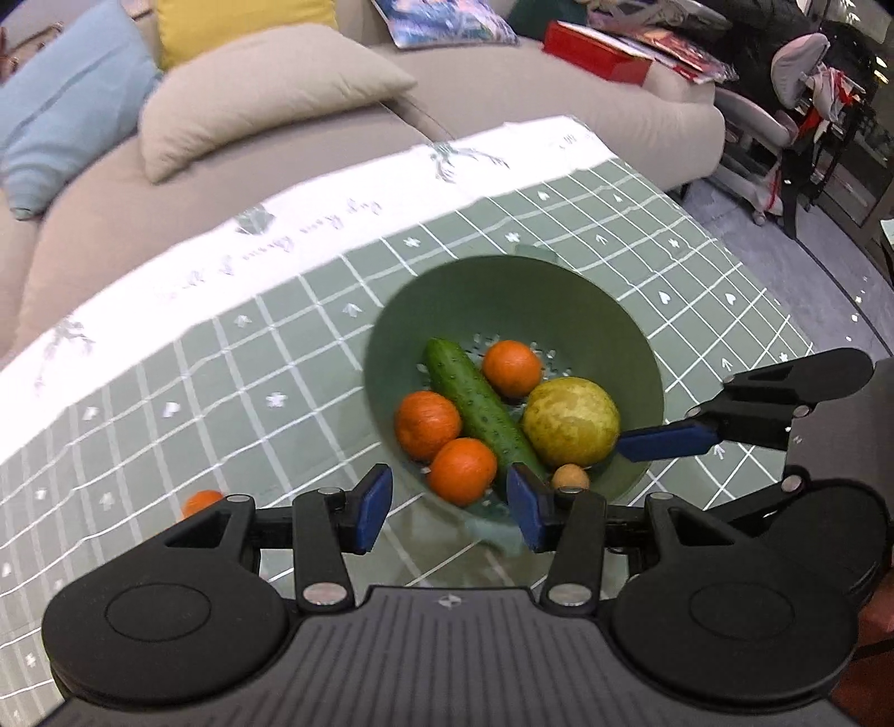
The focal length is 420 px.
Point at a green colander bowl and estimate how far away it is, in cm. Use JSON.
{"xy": [559, 302], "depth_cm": 31.8}
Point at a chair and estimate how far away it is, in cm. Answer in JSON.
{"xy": [759, 119], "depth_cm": 95.4}
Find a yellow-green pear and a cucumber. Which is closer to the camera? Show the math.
Yellow-green pear: at (570, 421), depth ≈ 25.9 cm
Cucumber: at (475, 403), depth ≈ 28.7 cm
Depths: 25.9 < 28.7
Closer: yellow-green pear
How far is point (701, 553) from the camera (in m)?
0.063
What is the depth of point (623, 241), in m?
0.444
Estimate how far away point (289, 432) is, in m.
0.306
